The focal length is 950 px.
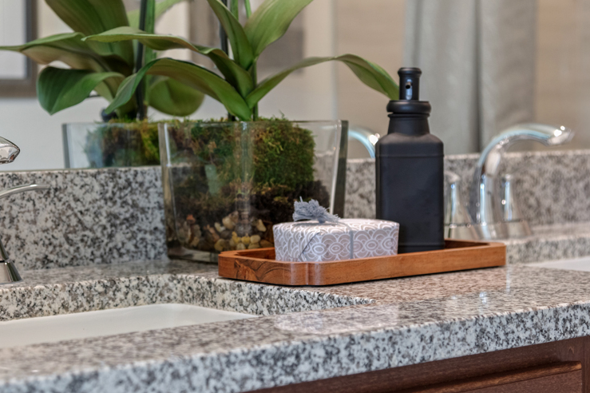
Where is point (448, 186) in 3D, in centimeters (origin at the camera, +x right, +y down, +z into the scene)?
(22, -1, 139)

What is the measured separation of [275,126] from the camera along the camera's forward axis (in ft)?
3.40

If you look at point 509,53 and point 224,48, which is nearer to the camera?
point 224,48

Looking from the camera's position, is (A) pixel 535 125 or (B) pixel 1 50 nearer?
(B) pixel 1 50

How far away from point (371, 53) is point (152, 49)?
1.41 ft

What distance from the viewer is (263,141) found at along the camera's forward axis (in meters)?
1.02

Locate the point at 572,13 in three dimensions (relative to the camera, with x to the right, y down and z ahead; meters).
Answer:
(0.49, -0.33, 1.72)

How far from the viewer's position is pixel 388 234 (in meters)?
0.99

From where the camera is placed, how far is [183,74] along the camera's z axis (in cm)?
102

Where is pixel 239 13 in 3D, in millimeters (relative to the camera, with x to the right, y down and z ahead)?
(-76, -252, 1294)

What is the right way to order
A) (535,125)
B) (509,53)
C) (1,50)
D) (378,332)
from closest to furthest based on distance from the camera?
(378,332)
(1,50)
(535,125)
(509,53)

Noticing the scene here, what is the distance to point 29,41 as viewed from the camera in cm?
110

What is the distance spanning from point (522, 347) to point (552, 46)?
103 centimetres

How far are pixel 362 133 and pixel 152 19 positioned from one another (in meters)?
0.34

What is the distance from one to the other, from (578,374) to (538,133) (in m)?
0.60

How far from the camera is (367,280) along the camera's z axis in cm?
96

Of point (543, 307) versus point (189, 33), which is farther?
point (189, 33)

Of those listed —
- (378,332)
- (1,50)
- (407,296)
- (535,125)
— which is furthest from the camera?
(535,125)

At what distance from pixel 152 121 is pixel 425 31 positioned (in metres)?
0.56

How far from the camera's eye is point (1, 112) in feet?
3.54

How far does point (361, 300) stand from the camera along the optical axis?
837 mm

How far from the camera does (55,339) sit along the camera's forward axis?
91cm

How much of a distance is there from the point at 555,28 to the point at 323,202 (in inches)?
31.9
